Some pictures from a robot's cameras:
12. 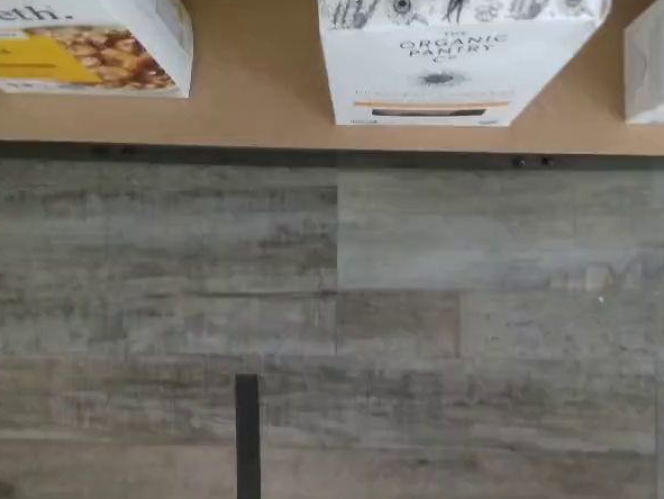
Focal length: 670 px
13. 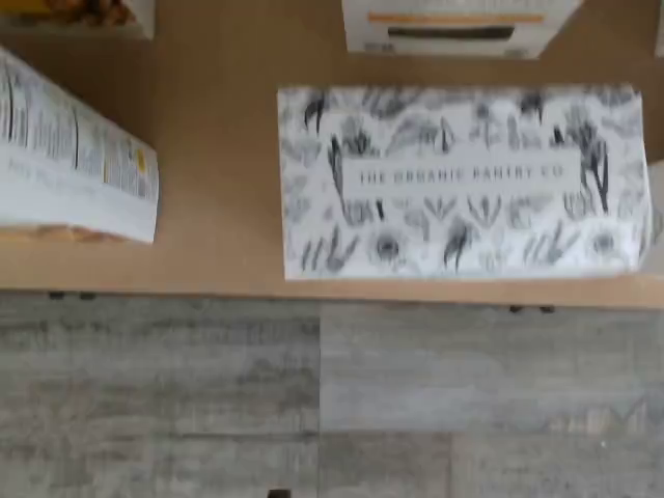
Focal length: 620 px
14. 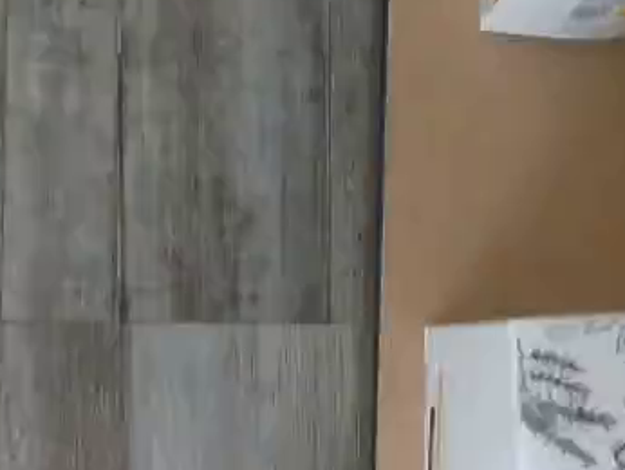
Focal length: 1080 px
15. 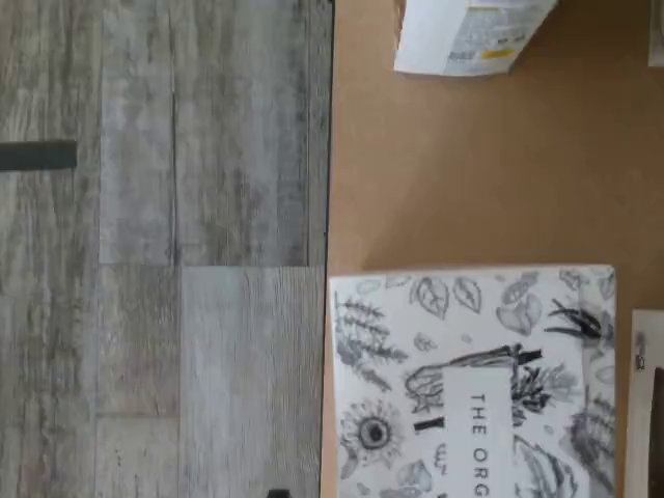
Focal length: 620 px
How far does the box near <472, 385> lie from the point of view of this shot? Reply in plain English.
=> It's 13.7 centimeters away.
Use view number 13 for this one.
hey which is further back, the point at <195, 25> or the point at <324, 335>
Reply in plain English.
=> I'd go with the point at <324, 335>.
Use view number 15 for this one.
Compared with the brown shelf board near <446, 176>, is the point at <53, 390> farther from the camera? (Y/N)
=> Y
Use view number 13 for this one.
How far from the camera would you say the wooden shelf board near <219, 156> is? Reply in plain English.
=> 39.6 centimeters.
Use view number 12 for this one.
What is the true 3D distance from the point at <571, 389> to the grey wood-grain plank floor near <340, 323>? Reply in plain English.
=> I'd say 18.6 centimeters.
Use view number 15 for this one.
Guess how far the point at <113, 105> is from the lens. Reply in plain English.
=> Approximately 40.6 centimeters.
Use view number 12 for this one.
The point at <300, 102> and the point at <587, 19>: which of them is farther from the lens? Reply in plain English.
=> The point at <300, 102>.
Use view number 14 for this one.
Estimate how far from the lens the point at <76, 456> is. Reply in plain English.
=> The depth is 44.6 centimeters.
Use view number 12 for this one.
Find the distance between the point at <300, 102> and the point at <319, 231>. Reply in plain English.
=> That's roughly 11.2 centimeters.
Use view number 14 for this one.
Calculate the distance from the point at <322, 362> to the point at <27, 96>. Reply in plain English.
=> Roughly 16.7 centimeters in a straight line.
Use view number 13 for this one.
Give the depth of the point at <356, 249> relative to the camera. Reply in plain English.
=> I'd say 21.0 centimeters.
